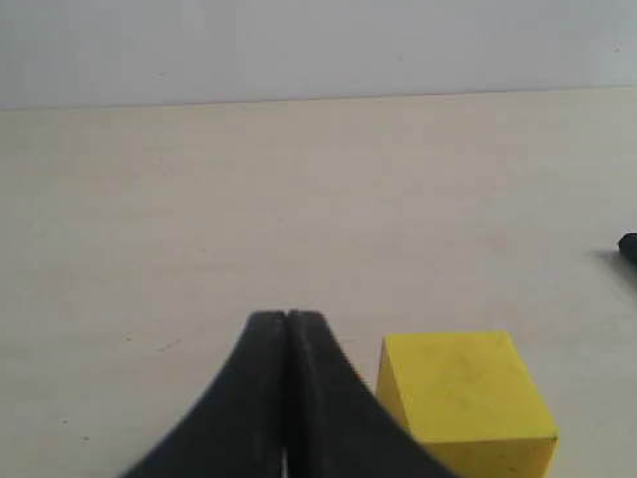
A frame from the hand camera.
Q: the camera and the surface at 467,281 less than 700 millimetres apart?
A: yep
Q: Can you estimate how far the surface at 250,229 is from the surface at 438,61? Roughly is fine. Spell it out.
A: three hundred eleven millimetres
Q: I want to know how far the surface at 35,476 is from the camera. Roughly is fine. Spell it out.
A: three hundred seven millimetres
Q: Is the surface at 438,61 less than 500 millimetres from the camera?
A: nope
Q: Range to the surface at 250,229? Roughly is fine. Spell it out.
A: four hundred seventy-five millimetres
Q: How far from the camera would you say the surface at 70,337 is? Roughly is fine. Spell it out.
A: three hundred eighty-one millimetres
